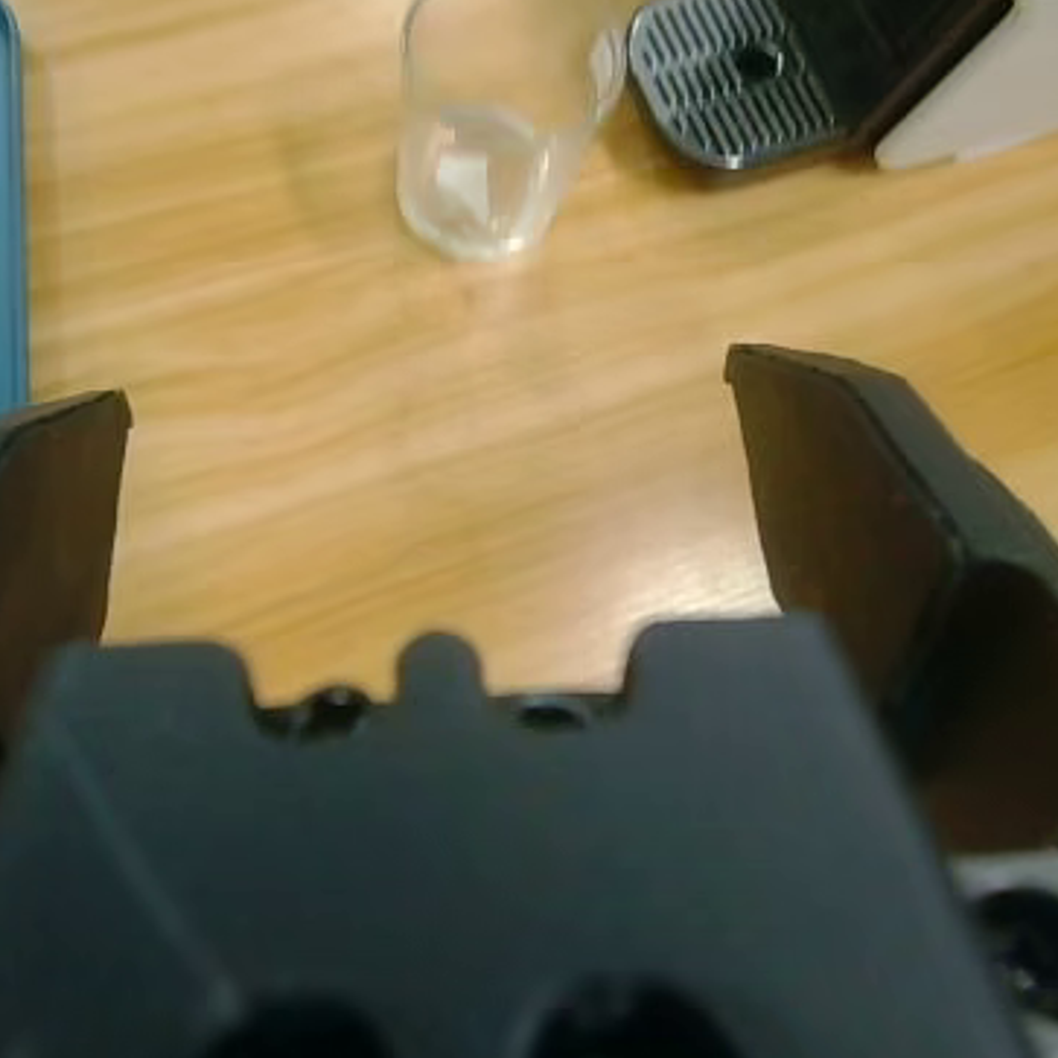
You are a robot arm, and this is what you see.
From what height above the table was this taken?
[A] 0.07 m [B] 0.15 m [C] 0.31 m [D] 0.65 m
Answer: [C] 0.31 m
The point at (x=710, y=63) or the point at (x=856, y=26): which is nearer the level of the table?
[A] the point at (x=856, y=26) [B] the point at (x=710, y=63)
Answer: [B] the point at (x=710, y=63)
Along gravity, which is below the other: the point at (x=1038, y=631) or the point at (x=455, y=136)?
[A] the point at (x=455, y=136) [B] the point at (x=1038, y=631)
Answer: [A] the point at (x=455, y=136)
